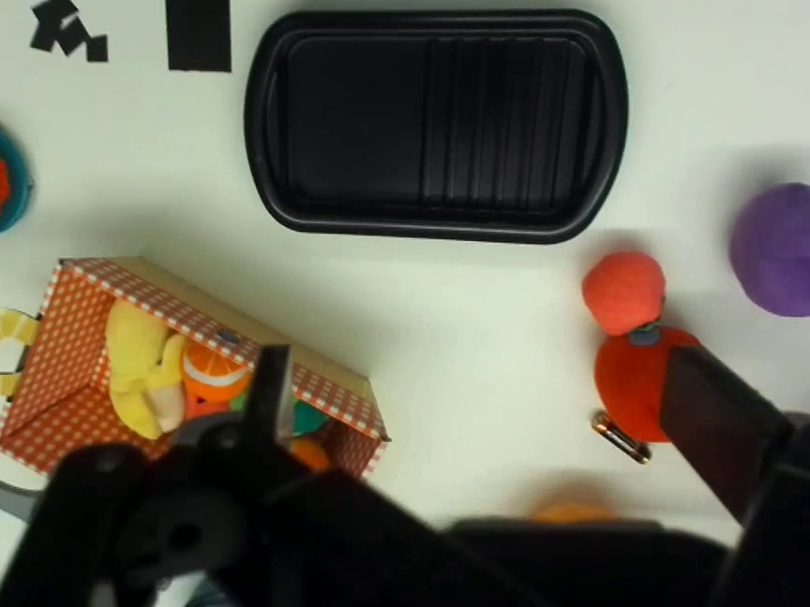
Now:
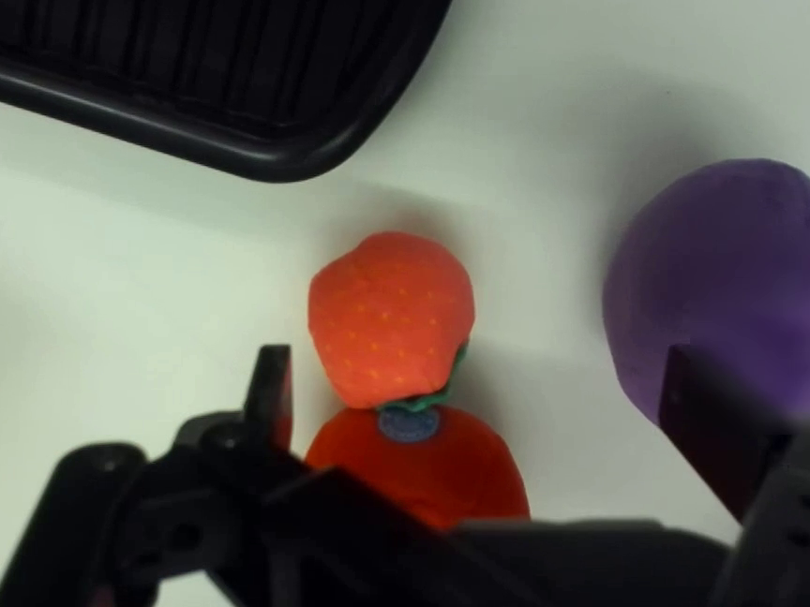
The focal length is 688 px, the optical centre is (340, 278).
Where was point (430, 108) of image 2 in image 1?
[620, 188]
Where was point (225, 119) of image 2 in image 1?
[524, 219]
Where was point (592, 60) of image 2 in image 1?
[697, 147]
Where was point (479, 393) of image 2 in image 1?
[678, 316]
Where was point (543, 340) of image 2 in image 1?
[705, 283]
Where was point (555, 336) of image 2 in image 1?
[711, 280]
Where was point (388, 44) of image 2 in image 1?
[597, 172]
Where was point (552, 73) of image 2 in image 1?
[678, 158]
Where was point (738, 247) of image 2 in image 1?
[776, 234]
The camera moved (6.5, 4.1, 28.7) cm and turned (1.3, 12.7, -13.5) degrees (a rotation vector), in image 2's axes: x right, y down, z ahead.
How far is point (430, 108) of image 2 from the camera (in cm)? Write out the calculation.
Match in image 1: (620, 188)
Lens distortion: small
Corrected for the turn = (620, 188) rotated by (-1.3, -12.7, 13.5) degrees = (466, 255)
Shift in y = 255 − 108 = 147 px
Pixels from centre = 255 − 278 = -23 px
Depth = (focal length × move down − pixels from centre × move ahead) ÷ shift = (688 × 4.1 − (-23) × 28.7) ÷ 147 = (2820.8 − (-660.1)) ÷ 147 = 3480.9 ÷ 147 = 23.7 cm
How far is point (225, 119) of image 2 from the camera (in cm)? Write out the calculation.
Match in image 1: (524, 219)
Lens distortion: small
Corrected for the turn = (524, 219) rotated by (-1.3, -12.7, 13.5) degrees = (375, 262)
Shift in x = 375 − 225 = 150 px
Pixels from centre = 375 − 340 = 35 px
Depth = (focal length × move right − pixels from centre × move ahead) ÷ shift = (688 × 6.5 − 35 × 28.7) ÷ 150 = (4472 − 1004.5) ÷ 150 = 3467.5 ÷ 150 = 23.1 cm
